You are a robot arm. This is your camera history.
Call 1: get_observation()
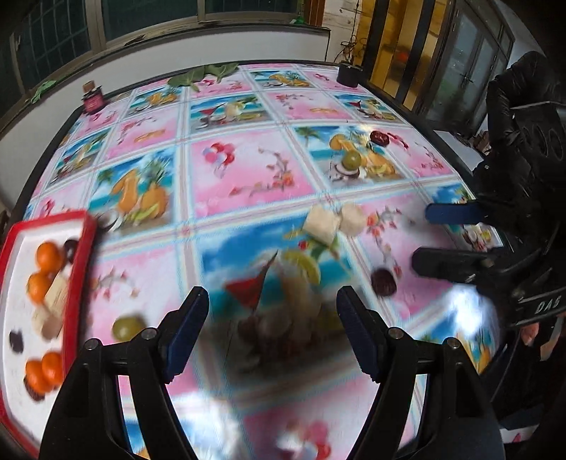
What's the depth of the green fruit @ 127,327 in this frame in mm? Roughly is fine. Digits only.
123
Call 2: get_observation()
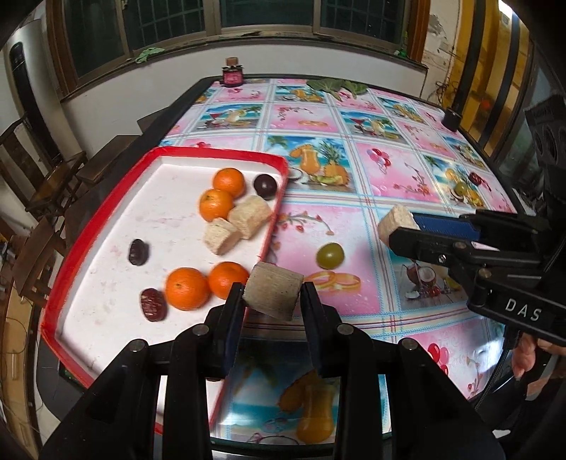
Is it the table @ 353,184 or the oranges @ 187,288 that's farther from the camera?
table
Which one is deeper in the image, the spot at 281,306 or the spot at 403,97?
spot at 403,97
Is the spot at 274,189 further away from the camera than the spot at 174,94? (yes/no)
no
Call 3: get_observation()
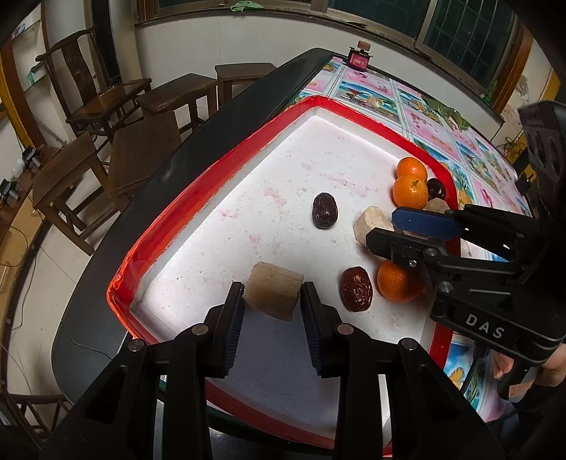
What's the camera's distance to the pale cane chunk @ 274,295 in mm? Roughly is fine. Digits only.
107
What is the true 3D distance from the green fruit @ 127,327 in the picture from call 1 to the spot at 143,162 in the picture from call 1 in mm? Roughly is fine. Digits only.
212
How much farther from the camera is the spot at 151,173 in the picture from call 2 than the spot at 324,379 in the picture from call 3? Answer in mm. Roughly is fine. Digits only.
172
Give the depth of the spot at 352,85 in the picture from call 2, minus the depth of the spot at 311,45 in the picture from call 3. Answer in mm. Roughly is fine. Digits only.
-406
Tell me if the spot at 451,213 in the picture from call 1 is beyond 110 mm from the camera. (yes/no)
yes
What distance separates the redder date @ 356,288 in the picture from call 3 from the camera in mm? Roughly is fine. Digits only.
124
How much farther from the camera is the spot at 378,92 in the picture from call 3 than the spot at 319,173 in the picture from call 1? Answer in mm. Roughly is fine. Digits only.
120
